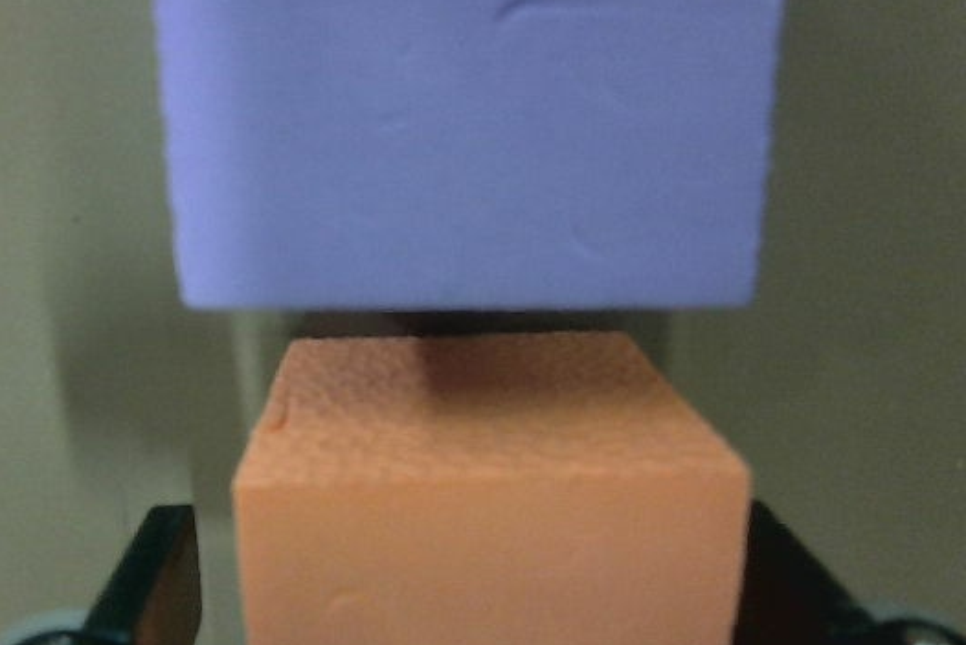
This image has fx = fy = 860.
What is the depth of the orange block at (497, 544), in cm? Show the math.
Physical size ~ 6.0 cm
Edges: (239, 544), (742, 544)
Size in pixels = 742 - 239 = 503 px
Distance from the camera = focal length * physical size / size in pixels = 860 * 6.0 / 503 = 10.3 cm
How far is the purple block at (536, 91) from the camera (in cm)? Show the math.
Physical size ~ 5.8 cm
Edges: (162, 91), (772, 91)
Size in pixels = 772 - 162 = 610 px
Distance from the camera = focal length * physical size / size in pixels = 860 * 5.8 / 610 = 8.2 cm
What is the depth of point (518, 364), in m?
0.139
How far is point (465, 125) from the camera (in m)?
0.083
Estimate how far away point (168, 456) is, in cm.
16.1
